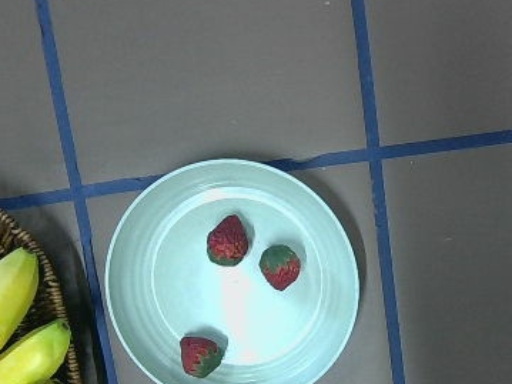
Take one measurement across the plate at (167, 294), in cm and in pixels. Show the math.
Real size ≈ 19.8 cm
Edges: (106, 284), (358, 284)
Size in the image = 358 - 106 = 252 px
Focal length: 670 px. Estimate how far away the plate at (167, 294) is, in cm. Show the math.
Distance from the camera = focal length · real size / size in the image = 670 · 19.8 / 252 = 52.6 cm
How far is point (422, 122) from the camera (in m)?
0.513
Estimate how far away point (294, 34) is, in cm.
50.7
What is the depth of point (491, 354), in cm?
54.1
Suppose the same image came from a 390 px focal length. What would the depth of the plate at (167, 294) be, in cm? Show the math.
Distance from the camera = focal length · real size / size in the image = 390 · 19.8 / 252 = 30.6 cm
